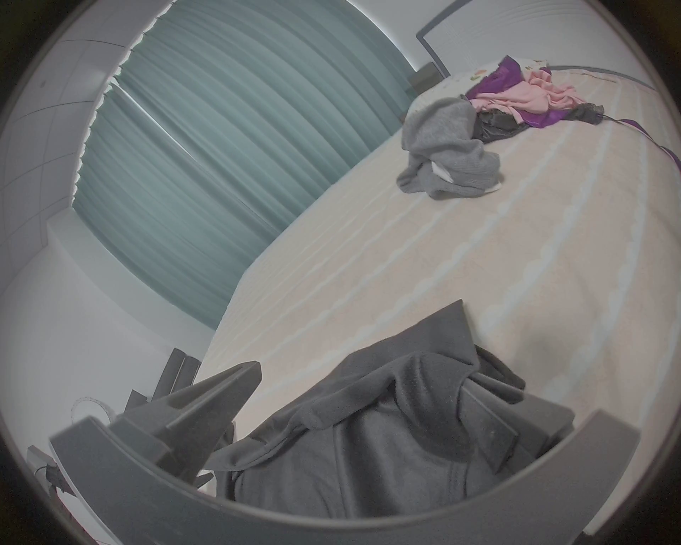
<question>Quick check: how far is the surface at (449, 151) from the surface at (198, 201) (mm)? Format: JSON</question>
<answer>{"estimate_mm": 1751}</answer>
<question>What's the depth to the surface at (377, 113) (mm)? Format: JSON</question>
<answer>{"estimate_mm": 1087}</answer>
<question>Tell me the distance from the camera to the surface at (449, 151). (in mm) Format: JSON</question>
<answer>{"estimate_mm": 203}</answer>
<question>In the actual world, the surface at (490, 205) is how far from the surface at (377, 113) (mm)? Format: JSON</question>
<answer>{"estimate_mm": 1429}</answer>
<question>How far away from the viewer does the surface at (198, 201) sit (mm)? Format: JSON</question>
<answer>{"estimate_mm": 1242}</answer>
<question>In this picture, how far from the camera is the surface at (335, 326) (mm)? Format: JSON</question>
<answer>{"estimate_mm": 248}</answer>
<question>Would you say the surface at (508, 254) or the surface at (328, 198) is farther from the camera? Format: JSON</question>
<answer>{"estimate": "surface at (328, 198)"}</answer>
